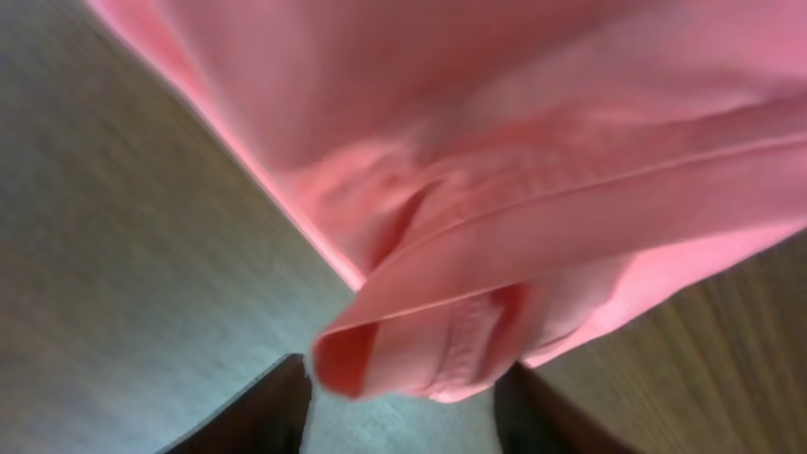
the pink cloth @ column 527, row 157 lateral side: right
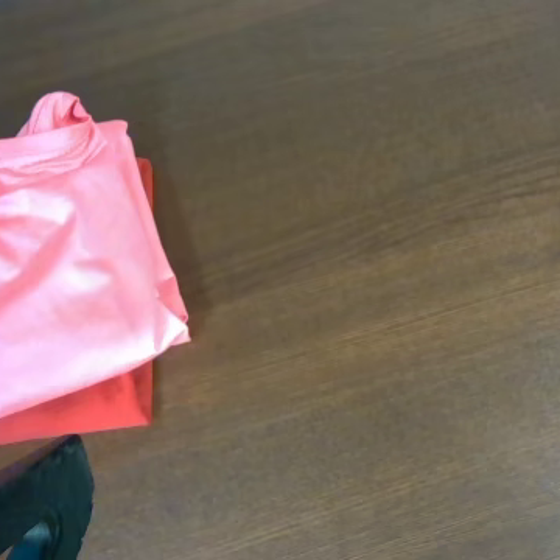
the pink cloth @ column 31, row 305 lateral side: left
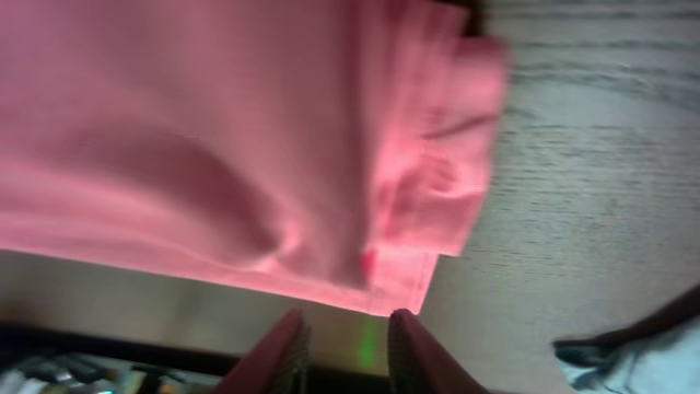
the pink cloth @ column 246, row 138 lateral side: left
